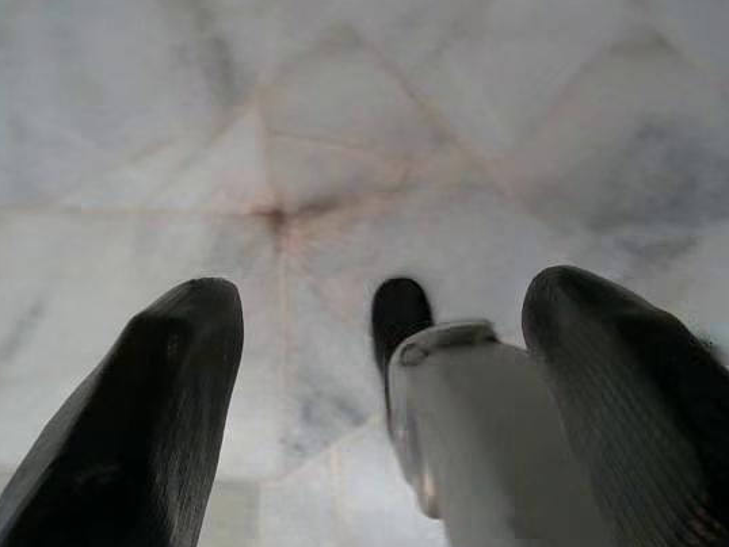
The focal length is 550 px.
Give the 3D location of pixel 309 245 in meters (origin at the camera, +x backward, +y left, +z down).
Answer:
(-0.655, 0.066, -0.033)

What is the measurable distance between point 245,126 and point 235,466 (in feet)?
1.338

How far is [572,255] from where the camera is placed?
648mm

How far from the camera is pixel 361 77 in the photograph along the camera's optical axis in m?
0.654

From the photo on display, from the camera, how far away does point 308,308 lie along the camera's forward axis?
2.148 ft

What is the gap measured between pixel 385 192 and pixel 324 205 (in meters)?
0.074

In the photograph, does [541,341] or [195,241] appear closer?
[541,341]

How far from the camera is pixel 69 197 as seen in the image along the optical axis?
0.667 metres

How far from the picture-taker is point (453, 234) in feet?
2.133

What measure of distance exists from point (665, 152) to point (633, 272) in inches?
5.73

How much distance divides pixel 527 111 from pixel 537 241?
0.153 meters

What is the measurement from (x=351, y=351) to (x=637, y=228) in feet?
1.185

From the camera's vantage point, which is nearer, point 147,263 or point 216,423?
point 216,423

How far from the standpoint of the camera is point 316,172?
25.77 inches

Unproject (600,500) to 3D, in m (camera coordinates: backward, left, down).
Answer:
(-0.082, -0.034, 0.033)

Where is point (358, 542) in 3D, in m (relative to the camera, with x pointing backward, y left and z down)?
(-0.655, 0.008, 0.315)

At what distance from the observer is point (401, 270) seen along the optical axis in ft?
2.137

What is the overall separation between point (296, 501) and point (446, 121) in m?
0.484

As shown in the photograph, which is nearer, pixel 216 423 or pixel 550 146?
pixel 216 423

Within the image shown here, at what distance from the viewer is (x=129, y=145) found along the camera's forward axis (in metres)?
0.664

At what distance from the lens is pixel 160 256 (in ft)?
2.169
